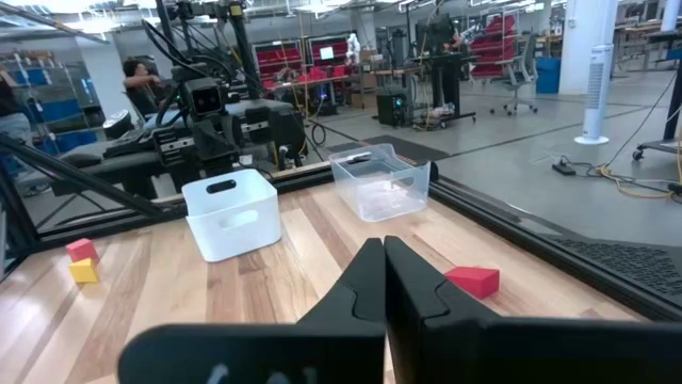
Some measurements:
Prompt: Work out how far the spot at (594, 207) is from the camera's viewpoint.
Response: It's roughly 2235 millimeters from the lens.

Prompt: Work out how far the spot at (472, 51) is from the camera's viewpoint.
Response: It's roughly 4867 millimeters from the lens.

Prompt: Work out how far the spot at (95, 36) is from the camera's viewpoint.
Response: It's roughly 4194 millimeters from the lens.

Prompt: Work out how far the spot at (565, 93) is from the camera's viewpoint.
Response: It's roughly 5245 millimeters from the lens.

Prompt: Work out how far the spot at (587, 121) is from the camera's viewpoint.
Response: It's roughly 3404 millimeters from the lens.

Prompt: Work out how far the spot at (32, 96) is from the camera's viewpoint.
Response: It's roughly 4269 millimeters from the lens.

